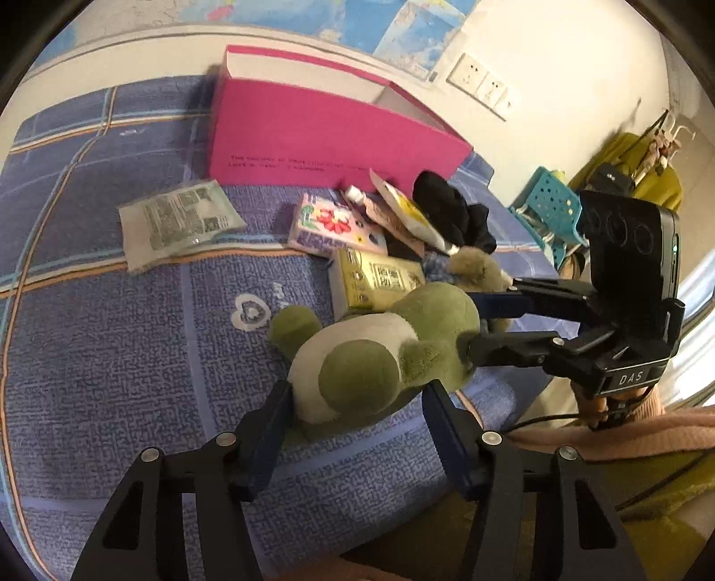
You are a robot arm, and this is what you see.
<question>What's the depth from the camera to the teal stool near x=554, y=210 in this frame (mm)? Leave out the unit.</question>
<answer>720</answer>
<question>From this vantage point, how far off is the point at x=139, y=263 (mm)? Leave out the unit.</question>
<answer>131</answer>
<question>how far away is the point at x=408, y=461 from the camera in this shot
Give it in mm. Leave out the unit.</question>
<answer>140</answer>
